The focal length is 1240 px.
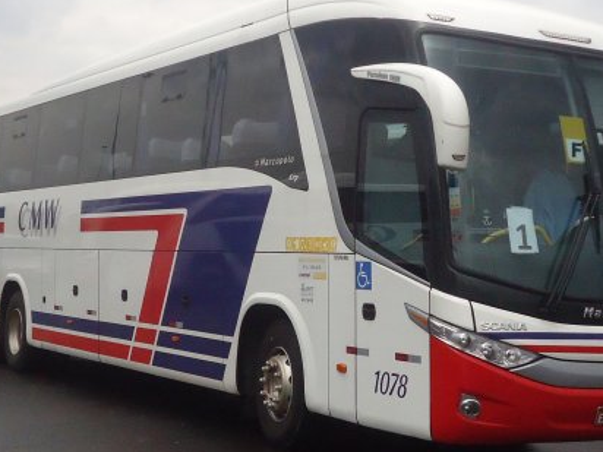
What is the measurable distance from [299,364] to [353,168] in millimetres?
1713

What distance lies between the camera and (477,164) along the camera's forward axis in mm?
8291

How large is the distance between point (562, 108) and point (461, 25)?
0.95m

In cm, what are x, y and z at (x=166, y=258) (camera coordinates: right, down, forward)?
(-131, 31, 1210)

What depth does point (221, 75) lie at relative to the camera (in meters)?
11.3

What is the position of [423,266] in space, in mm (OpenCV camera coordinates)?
(820, 275, 8302)

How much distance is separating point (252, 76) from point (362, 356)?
9.86 ft

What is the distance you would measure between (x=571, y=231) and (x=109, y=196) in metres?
6.62

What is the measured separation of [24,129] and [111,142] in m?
3.25

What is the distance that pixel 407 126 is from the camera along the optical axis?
8632 millimetres

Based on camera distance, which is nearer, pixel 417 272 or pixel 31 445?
pixel 417 272

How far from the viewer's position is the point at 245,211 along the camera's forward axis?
10642mm

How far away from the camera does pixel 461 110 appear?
7635 mm

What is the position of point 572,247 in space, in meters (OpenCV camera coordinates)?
(1.82, 0.15, 8.23)

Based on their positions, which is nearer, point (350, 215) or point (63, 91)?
point (350, 215)

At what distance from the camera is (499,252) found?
8136 mm

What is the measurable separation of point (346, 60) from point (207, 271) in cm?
282

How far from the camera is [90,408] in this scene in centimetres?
1298

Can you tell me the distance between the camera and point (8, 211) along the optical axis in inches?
660

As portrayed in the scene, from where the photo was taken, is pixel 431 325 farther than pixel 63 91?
No

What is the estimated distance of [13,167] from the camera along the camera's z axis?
1688 cm

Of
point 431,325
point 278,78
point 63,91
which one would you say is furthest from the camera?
point 63,91

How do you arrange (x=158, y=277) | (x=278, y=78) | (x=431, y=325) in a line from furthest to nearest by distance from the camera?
(x=158, y=277) → (x=278, y=78) → (x=431, y=325)
